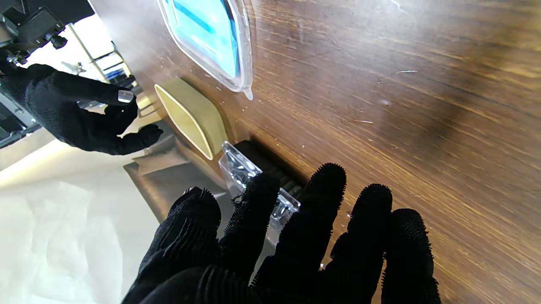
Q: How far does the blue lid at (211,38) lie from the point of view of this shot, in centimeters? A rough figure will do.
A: around 25cm
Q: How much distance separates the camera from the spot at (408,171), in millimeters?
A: around 156mm
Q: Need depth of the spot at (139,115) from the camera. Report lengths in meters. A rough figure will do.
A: around 0.95m
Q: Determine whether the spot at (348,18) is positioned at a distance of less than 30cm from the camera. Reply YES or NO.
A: YES
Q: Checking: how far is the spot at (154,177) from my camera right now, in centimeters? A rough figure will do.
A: around 74cm
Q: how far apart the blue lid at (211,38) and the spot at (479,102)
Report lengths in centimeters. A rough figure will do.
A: around 24cm
